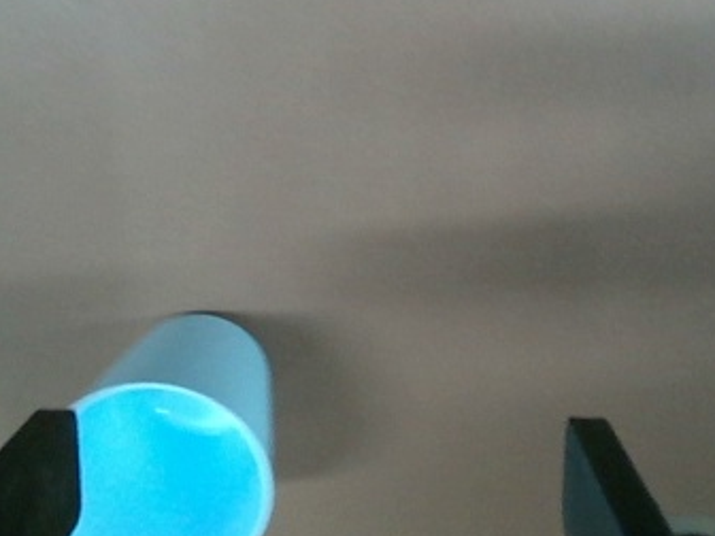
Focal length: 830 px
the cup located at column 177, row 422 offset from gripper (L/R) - Left 7 centimeters
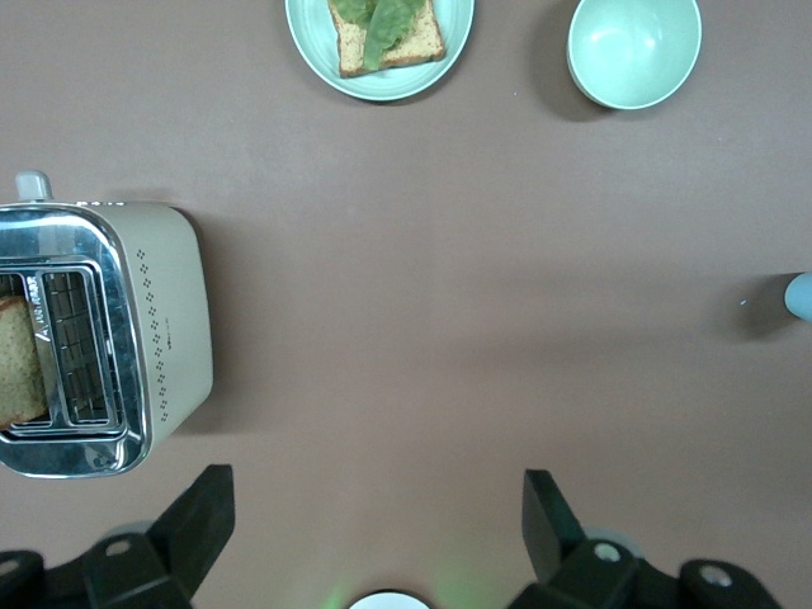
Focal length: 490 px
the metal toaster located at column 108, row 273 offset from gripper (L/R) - Left 25 centimeters
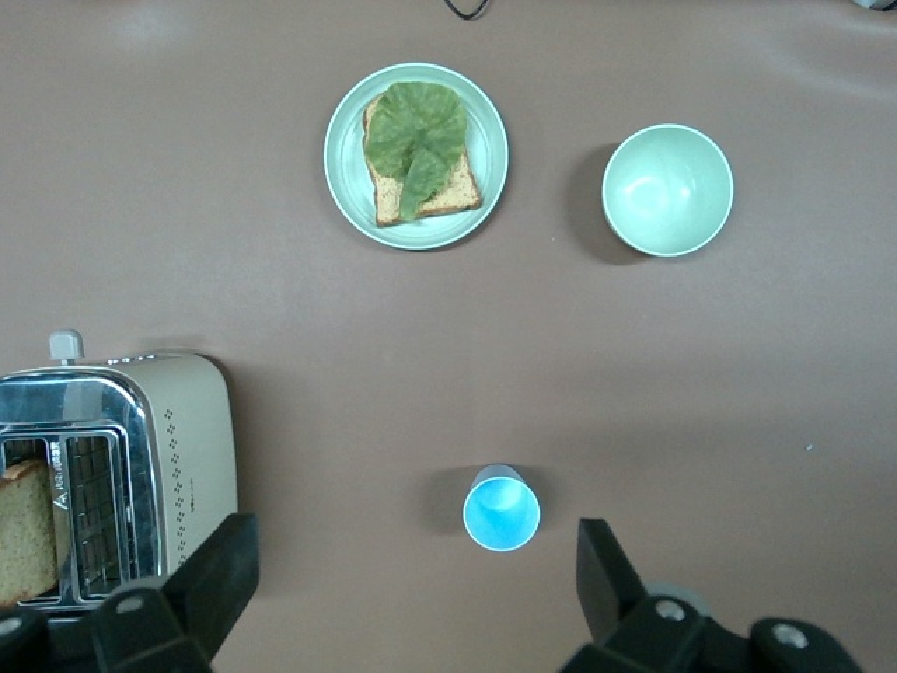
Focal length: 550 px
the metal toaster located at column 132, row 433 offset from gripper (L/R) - Left 26 centimeters
